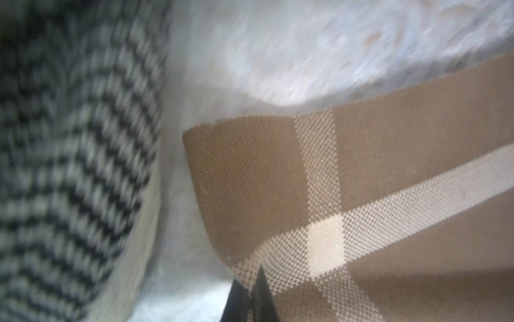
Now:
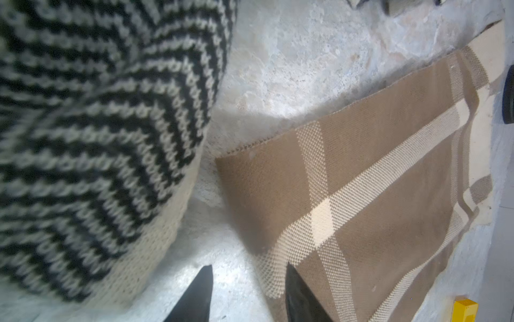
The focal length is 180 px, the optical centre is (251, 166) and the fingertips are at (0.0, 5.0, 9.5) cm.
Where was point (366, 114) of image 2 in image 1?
[416, 108]
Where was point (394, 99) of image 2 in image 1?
[470, 90]
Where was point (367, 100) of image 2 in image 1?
[419, 87]
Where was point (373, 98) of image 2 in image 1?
[431, 86]
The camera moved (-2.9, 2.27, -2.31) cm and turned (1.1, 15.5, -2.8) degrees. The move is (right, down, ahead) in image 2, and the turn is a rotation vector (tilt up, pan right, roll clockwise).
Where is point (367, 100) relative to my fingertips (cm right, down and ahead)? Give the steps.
Same point in image 1: (419, 87)
Lens distortion: small
With the camera's turn undone = (419, 87) rotated by (-1.1, -15.5, 2.8) degrees = (347, 110)
Parallax in x = 347 - 367 = -20 px
Pixels from centre = 347 - 251 = 96 px
Depth = (focal length * move right - pixels from centre * move ahead) / parallax = (180 * (-2.9) - 96 * (-2.31)) / (-20) = (-522 - (-221.76)) / (-20) = -300.24 / (-20) = 15.0 cm
Right of the camera ~ 9.7 cm
Down from the camera ~ -5.2 cm
Offset = (right, down, depth) - fingertips = (9.7, -5.2, 15.0) - (0.0, 5.0, 9.5) = (9.7, -10.2, 5.5) cm
Is that point where the fingertips would close? no
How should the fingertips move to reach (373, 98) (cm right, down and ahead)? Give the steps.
Same point in image 1: (431, 86)
Lens distortion: small
With the camera's turn undone = (431, 86) rotated by (-1.1, -15.5, 2.8) degrees = (355, 111)
Parallax in x = 355 - 373 = -18 px
Pixels from centre = 355 - 251 = 104 px
Depth = (focal length * move right - pixels from centre * move ahead) / parallax = (180 * (-2.9) - 104 * (-2.31)) / (-18) = (-522 - (-240.24)) / (-18) = -281.76 / (-18) = 15.7 cm
Right of the camera ~ 10.8 cm
Down from the camera ~ -5.6 cm
Offset = (right, down, depth) - fingertips = (10.8, -5.6, 15.7) - (0.0, 5.0, 9.5) = (10.8, -10.6, 6.2) cm
Is that point where the fingertips would close? no
